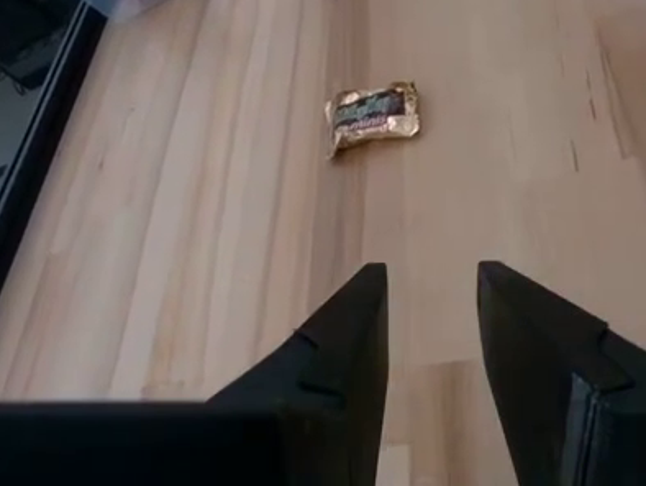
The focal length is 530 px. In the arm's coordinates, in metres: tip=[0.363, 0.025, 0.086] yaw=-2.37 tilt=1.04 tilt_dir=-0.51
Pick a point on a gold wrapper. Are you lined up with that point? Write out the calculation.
Gold wrapper: at (371, 115)
Where the gripper would land if lowered straight down: (524, 393)
Offset right in the image ≈ -0.048 m
Offset up in the image ≈ 0.129 m
Image right, in the arm's axes = (cos(yaw), sin(yaw)) = (cos(-2.37), sin(-2.37)) = (-0.717, -0.697)
Image up, in the arm's axes = (-sin(yaw), cos(yaw)) = (0.697, -0.717)
Move = offset right × image right + offset up × image up = -0.048 × (-0.717, -0.697) + 0.129 × (0.697, -0.717) = (0.124, -0.059) m
New position = tip + move = (0.363, 0.025) + (0.124, -0.059) = (0.487, -0.034) m
Distance to move = √(0.124² + (-0.059)²) = 0.137 m
Lined up (within 0.02 m)? 0.137 ≥ 0.02, so no
